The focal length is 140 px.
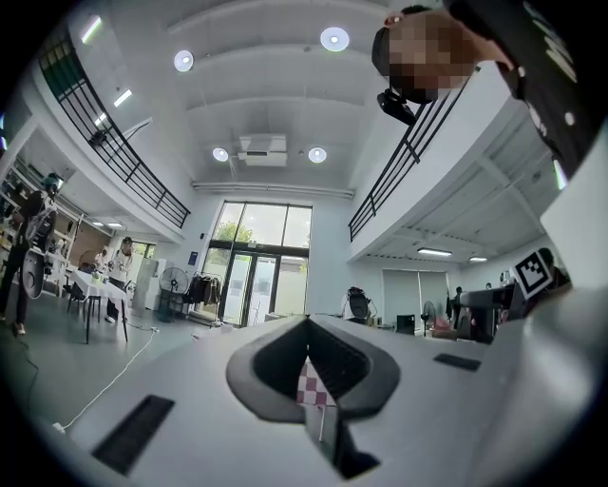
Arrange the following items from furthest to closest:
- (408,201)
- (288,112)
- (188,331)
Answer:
(288,112), (188,331), (408,201)

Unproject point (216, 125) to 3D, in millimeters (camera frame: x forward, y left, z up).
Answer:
(3563, 2991, 4053)

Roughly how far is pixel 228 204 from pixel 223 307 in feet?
12.694

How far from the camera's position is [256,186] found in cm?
475.8

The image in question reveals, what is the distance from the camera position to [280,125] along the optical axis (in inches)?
147.05

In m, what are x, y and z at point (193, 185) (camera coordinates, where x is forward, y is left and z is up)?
(4.592, 4.378, 2.341)

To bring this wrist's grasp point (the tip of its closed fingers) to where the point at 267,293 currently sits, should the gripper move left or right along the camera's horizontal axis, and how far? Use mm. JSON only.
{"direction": "left", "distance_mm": 1114}

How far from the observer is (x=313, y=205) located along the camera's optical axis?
4.993 meters

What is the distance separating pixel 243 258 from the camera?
446.0 centimetres

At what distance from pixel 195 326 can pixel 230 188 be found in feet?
15.209

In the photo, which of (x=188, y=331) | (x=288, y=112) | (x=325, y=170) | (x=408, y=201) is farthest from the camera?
(x=325, y=170)

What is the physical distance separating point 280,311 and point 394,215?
3757 millimetres

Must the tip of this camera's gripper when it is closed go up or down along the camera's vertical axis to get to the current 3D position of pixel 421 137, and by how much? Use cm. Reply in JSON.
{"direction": "up", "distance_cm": 169.7}

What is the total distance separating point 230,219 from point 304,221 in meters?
2.783

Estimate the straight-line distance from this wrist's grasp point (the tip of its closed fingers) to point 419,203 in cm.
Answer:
219.2

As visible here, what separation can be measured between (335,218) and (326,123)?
3.085m

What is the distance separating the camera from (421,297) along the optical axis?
4.010m

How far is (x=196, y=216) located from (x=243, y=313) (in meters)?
3.955

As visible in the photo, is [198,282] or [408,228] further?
[198,282]

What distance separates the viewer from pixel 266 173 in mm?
5221

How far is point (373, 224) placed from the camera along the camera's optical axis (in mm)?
2802

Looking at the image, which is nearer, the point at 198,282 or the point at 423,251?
the point at 423,251

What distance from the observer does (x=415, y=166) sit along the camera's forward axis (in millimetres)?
1721

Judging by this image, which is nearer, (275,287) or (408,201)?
(408,201)

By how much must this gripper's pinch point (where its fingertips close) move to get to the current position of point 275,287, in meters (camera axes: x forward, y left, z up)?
(4.064, 0.858, -1.265)

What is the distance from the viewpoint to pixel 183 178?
4118mm

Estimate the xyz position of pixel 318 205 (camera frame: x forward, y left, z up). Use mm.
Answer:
(4998, -521, 1367)
